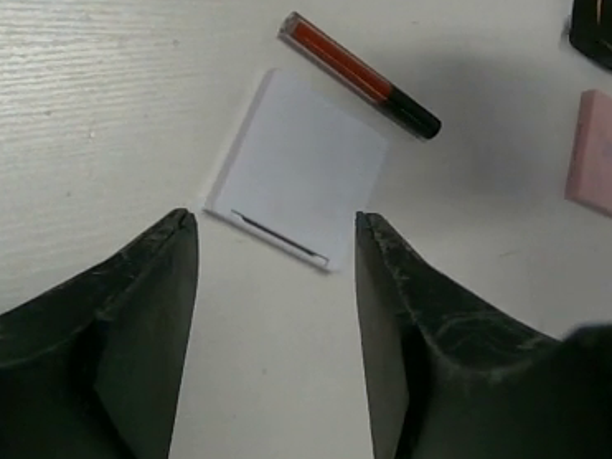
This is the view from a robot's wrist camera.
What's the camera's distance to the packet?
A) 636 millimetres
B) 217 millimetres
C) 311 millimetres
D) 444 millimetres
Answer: C) 311 millimetres
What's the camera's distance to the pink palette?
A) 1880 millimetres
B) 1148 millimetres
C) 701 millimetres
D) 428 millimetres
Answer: D) 428 millimetres
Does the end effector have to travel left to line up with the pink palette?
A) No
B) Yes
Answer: A) No
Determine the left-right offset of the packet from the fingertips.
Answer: 5 millimetres to the right
